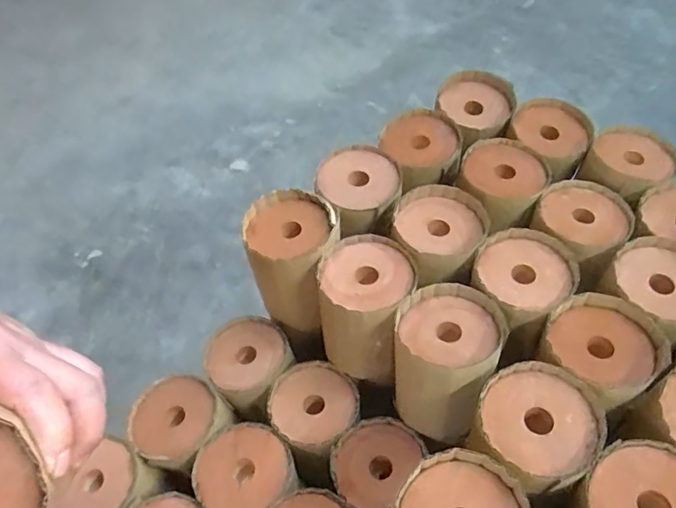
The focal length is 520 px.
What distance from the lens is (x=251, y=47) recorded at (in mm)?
1596

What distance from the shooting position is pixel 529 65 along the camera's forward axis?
4.179 ft

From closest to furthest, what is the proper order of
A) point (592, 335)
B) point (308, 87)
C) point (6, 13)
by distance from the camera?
1. point (592, 335)
2. point (308, 87)
3. point (6, 13)

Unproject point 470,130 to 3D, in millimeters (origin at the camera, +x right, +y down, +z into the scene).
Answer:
(138, -125, 542)

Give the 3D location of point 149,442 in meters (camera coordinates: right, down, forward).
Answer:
(-0.173, 0.174, 0.473)

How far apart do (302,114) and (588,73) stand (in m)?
0.664

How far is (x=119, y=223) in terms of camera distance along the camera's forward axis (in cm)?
112.1

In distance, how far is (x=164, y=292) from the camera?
969mm

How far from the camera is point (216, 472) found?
0.441 meters

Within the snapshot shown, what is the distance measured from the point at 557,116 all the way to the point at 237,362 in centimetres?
41.5

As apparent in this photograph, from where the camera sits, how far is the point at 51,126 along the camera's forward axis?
4.534 feet

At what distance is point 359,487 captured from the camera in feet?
1.411

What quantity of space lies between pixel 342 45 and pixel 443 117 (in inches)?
38.99

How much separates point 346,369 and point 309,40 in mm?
1195

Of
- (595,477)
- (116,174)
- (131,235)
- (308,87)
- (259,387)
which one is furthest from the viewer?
(308,87)

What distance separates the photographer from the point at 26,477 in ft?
0.741

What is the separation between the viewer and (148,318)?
95.6cm

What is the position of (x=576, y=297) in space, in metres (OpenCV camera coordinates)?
(0.192, 0.035, 0.407)

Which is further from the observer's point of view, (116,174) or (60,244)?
(116,174)

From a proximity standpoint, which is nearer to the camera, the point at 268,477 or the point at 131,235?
the point at 268,477

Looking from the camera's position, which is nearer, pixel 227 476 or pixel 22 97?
pixel 227 476

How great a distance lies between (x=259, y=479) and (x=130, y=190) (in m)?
0.895

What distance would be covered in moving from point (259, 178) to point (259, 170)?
2.3 cm
